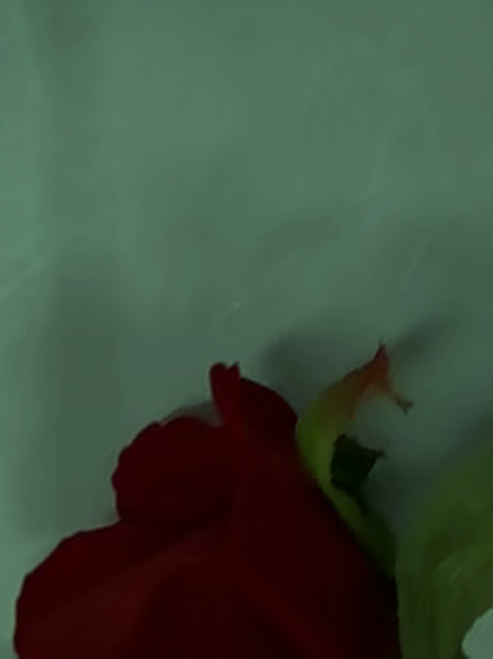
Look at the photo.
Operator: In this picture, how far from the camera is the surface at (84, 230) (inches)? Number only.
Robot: 5.8
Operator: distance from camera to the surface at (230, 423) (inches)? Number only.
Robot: 5.3
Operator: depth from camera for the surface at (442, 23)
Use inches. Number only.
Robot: 5.2
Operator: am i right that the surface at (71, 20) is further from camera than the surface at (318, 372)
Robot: no
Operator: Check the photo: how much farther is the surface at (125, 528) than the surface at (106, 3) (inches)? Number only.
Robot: 0.9
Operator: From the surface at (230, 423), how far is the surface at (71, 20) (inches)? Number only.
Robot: 2.3
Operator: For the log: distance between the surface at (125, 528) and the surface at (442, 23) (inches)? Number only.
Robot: 3.5
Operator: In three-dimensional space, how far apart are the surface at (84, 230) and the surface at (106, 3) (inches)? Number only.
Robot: 1.3
